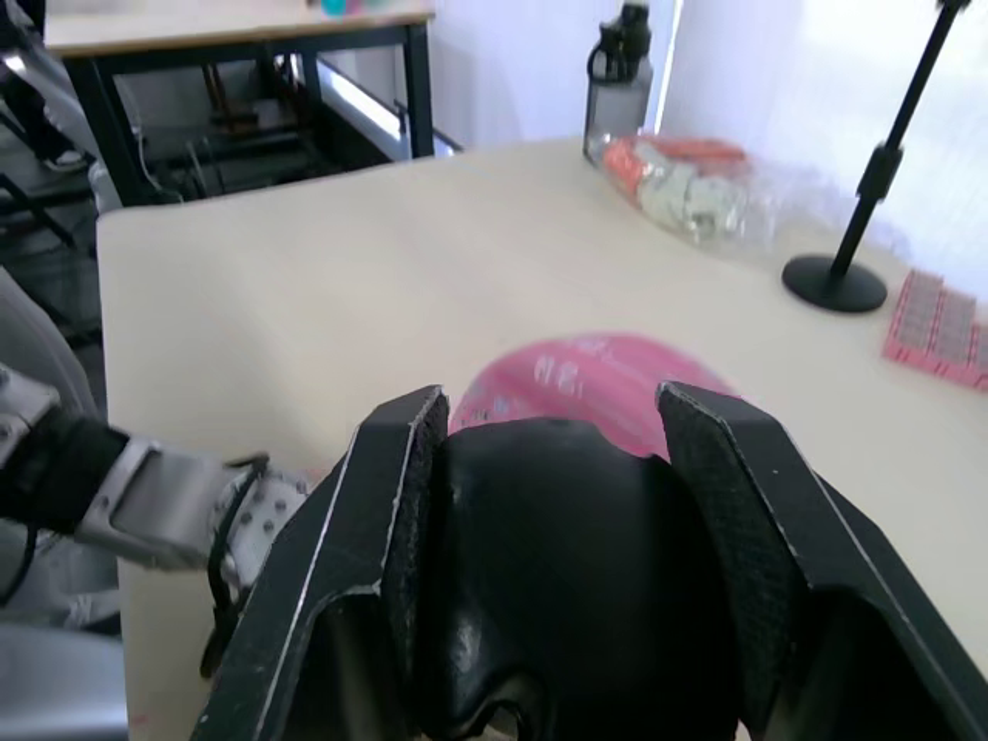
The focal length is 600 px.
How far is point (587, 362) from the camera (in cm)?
29.3
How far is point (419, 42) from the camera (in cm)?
149.9
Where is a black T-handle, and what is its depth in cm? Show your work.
Pixel: (565, 578)
Opposite edges: (426, 579), (721, 579)
Apparent size = 721 - 426 = 295 px
Physical size ≈ 3.4 cm
Distance from the camera = focal length × physical size / apparent size = 600 × 3.4 / 295 = 6.9 cm
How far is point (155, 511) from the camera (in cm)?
31.1
